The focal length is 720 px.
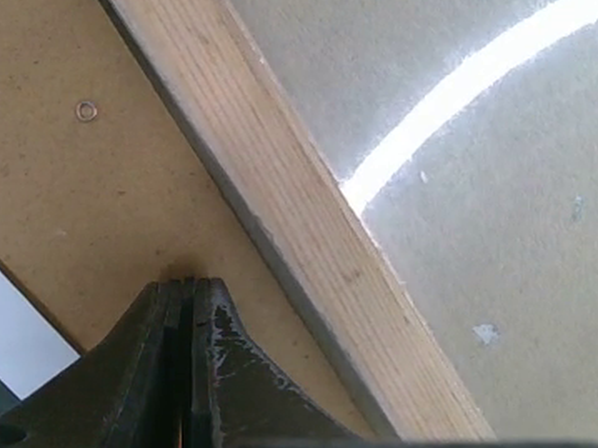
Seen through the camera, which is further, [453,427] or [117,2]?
[453,427]

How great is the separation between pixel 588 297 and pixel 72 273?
0.12 metres

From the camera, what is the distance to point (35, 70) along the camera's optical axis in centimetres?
13.1

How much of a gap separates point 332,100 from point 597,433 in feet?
0.37

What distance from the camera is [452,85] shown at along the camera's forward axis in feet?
0.52

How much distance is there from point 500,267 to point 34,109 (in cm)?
11.1

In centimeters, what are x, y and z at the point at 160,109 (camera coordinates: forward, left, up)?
(14.1, 2.8, 2.3)

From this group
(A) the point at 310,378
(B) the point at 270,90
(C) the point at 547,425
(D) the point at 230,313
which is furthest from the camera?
(C) the point at 547,425

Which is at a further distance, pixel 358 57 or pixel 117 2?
pixel 358 57

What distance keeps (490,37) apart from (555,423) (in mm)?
99

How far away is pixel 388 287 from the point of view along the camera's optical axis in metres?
0.16

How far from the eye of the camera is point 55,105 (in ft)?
0.44

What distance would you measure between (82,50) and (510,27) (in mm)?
92

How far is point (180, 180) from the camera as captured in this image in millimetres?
146

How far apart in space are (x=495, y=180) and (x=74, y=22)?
9.9cm

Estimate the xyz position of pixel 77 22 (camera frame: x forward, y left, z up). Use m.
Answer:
(0.131, 0.042, 0.039)

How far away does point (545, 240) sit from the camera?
17.6 centimetres

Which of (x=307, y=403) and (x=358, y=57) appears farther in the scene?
(x=358, y=57)

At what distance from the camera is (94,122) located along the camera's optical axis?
0.450ft

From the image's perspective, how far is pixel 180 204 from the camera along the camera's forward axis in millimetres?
147

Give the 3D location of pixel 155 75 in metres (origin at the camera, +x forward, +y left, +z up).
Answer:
(0.136, 0.028, 0.029)

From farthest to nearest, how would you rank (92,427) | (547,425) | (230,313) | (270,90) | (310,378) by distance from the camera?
(547,425) → (310,378) → (270,90) → (230,313) → (92,427)

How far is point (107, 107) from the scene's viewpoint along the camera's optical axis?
5.40 inches
